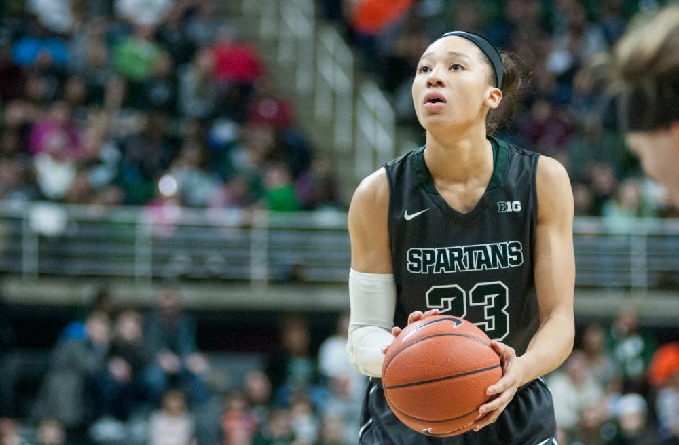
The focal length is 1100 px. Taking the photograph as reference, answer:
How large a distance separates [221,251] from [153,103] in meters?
2.23

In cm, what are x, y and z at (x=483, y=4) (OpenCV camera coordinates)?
(219, -331, 1670)

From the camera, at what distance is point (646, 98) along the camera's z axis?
7.61 ft

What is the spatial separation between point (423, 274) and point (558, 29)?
12.4 meters

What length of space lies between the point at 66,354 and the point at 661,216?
7.31 meters

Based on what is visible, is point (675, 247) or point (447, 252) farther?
point (675, 247)

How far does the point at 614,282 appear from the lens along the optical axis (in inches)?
536

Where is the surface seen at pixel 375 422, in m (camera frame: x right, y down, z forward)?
(0.16, 0.86, 4.72)

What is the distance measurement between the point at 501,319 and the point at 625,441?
6700 mm

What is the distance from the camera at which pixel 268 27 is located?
55.2 feet

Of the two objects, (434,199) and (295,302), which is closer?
(434,199)

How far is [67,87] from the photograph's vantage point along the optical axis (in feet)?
44.9

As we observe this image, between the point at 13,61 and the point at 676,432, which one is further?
the point at 13,61

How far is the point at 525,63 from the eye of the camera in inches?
194

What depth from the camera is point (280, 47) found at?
1673 centimetres

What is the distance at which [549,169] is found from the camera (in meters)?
4.64

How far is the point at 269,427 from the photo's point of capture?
10.7m

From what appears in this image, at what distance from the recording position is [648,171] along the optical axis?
107 inches

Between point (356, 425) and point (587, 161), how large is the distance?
501cm

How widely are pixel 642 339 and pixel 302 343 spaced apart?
171 inches

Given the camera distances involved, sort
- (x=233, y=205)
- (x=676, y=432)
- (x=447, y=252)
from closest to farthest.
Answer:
(x=447, y=252), (x=676, y=432), (x=233, y=205)

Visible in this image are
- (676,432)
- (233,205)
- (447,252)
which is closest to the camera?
(447,252)

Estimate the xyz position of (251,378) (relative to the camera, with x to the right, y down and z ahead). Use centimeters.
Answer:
(-90, 160, 1128)
